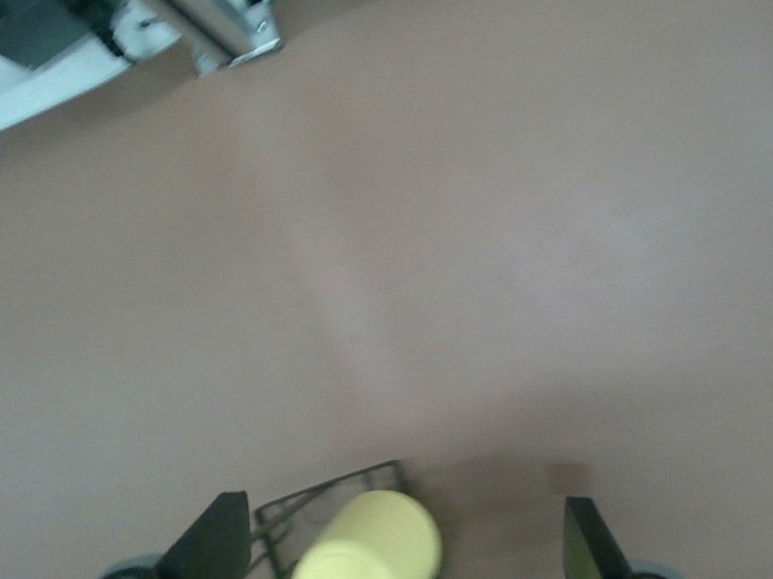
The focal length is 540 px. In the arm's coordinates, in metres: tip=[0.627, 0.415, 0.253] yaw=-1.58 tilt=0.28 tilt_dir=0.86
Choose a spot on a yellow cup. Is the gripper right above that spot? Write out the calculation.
Yellow cup: pixel (367, 567)
Spot straight below the gripper: (502, 409)
Error right in the picture ≈ -0.056 m
Error up in the picture ≈ -0.067 m
Picture right, in the arm's axes = (cos(yaw), sin(yaw)) = (cos(-1.58), sin(-1.58)) = (-0.009, -1.000)
Picture up, in the arm's axes = (-sin(yaw), cos(yaw)) = (1.000, -0.009)
Move = error right × picture right + error up × picture up = -0.056 × (-0.009, -1.000) + (-0.067) × (1.000, -0.009) = (-0.066, 0.057) m
Target = tip + move = (0.627, 0.415) + (-0.066, 0.057) = (0.561, 0.472) m
Distance to move = √((-0.066)² + 0.057²) = 0.087 m
Lined up (within 0.02 m)? 0.087 ≥ 0.02, so no
